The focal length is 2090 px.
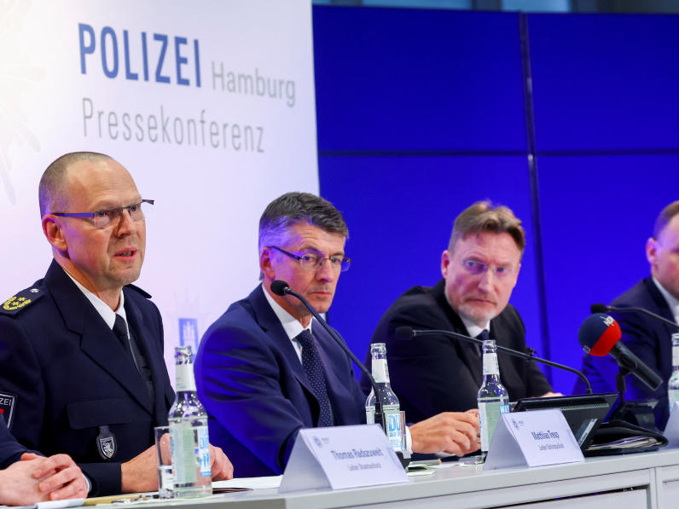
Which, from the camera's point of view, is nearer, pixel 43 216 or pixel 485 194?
pixel 43 216

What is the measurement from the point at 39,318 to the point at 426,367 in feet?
5.91

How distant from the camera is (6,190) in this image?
583cm

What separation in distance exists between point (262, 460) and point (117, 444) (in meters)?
0.41

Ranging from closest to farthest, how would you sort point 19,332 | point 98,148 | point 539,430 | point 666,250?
point 539,430
point 19,332
point 98,148
point 666,250

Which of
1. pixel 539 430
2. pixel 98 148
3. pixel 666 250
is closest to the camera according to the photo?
pixel 539 430

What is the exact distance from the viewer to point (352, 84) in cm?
979

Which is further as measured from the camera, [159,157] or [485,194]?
[485,194]

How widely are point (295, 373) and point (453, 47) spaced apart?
16.2 ft

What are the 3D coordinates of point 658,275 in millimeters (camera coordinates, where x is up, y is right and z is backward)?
(-89, 1333, -8710)

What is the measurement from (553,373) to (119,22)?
427cm

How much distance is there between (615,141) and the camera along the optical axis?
10.6 meters

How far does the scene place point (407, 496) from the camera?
10.3ft

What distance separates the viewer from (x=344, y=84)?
32.0 feet

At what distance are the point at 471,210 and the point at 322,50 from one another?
267 cm

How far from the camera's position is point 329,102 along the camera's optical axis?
31.9ft

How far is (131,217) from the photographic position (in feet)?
17.5

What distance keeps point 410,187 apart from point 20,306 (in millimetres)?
5200

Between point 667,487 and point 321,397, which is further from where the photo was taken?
point 321,397

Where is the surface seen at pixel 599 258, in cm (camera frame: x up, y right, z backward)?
(-2, 131, -1051)

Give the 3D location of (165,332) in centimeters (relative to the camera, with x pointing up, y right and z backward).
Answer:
(-25, -55, -656)

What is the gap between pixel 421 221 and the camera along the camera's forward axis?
9976 mm

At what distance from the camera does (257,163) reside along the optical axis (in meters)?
7.38
